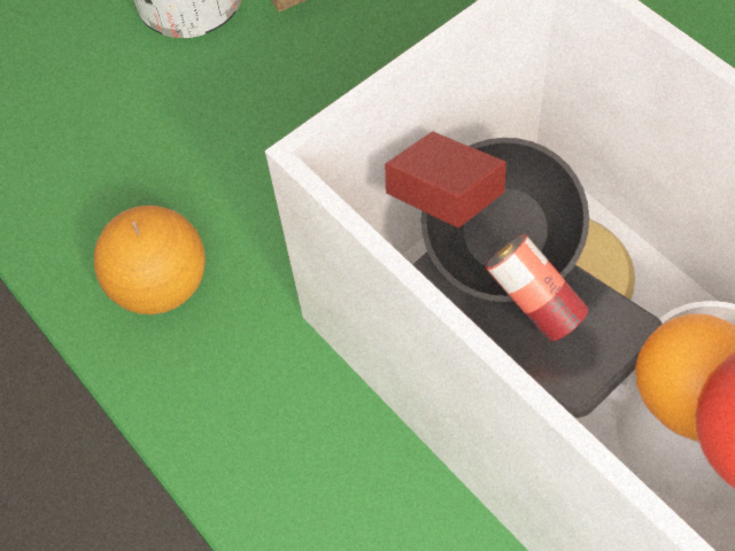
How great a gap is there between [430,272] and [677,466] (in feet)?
0.558

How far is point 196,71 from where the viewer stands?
793mm

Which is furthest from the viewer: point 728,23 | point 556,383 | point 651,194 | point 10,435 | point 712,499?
point 10,435

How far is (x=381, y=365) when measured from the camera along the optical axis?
61.3 centimetres

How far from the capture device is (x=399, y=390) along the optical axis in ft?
2.024

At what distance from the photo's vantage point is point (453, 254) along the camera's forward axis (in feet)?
2.020

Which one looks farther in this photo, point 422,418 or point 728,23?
point 728,23

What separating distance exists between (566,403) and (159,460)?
0.786ft

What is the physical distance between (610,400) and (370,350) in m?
0.145

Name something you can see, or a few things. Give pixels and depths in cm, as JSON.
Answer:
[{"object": "battery", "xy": [538, 288], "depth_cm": 55.6}, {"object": "block", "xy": [445, 178], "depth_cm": 55.7}, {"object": "bowl", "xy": [523, 209], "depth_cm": 62.2}]

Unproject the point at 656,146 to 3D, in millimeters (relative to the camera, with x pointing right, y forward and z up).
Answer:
(161, 627, 72)

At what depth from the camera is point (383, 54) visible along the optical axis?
2.596ft

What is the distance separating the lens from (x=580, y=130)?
0.679 meters

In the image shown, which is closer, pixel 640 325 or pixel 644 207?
pixel 640 325

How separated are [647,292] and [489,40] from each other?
18.9 cm

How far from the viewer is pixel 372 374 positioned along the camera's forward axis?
2.102ft

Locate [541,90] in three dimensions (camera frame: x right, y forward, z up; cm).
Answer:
(10.6, 68.3, 11.3)

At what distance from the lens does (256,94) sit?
779mm
